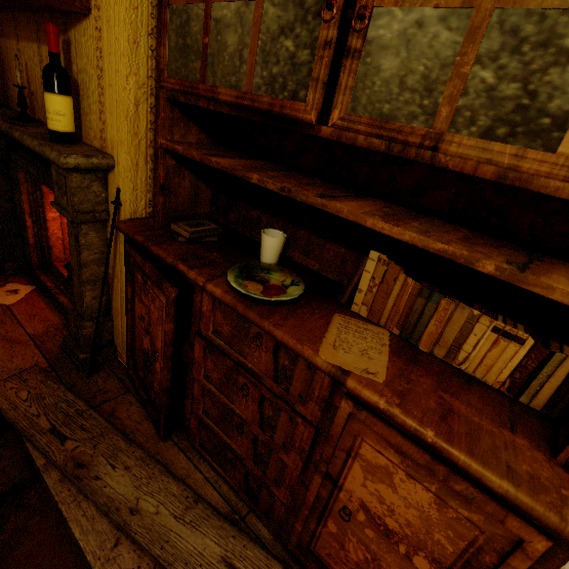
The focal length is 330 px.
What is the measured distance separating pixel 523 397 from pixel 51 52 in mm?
2199

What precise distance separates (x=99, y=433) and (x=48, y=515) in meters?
0.34

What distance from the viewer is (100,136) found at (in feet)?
5.07

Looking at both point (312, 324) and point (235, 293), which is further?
point (235, 293)

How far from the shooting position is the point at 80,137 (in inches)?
66.2

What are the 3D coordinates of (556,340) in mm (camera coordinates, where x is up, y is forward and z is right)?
(-160, 940, 778)

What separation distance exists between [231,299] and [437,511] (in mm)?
848

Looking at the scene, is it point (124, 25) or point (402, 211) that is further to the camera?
point (124, 25)

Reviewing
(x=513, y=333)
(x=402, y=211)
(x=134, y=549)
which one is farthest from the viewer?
(x=134, y=549)

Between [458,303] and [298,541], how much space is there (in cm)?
110

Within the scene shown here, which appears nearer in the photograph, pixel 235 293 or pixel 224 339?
pixel 235 293

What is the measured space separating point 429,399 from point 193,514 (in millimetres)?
1102

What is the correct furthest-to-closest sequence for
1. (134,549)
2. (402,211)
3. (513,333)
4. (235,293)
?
(134,549) > (235,293) > (402,211) > (513,333)

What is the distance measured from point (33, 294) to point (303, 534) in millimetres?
2461

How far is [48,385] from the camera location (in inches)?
69.4

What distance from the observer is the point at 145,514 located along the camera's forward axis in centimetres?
134

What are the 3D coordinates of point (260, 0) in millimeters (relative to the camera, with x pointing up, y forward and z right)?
(813, 924, -68)

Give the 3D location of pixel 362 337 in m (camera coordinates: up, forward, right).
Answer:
(-0.18, 1.10, 0.26)

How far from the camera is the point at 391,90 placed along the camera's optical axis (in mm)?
813

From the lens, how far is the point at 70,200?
1531mm

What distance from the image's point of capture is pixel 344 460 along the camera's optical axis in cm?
104

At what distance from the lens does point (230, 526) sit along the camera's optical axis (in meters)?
1.36

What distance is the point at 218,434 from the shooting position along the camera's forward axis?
1485 millimetres
